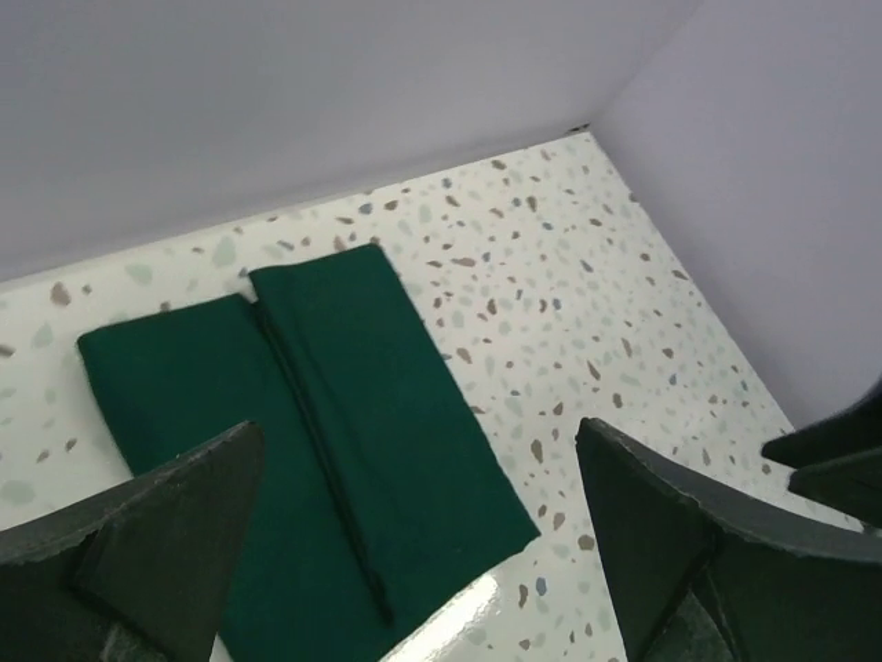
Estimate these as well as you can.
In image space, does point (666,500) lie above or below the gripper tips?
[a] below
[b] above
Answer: a
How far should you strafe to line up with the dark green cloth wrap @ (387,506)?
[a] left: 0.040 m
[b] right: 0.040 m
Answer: a
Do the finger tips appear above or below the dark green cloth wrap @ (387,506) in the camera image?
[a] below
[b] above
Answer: b
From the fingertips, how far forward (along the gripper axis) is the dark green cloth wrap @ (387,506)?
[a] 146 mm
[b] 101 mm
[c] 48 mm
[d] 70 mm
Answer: b
